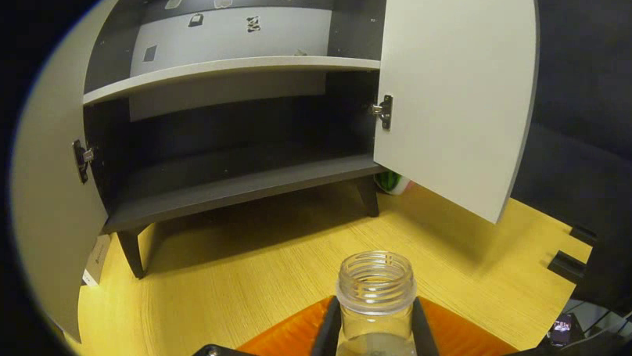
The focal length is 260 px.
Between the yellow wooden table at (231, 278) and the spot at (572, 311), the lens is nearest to the yellow wooden table at (231, 278).
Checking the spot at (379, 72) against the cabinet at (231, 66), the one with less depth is the cabinet at (231, 66).
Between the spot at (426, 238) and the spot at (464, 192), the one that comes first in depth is the spot at (464, 192).
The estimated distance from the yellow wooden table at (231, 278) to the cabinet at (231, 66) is 33 cm.
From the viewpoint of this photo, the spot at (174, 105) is 45 cm away.
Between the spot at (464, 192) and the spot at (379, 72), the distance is 25 cm.
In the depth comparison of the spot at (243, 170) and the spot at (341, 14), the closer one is the spot at (243, 170).
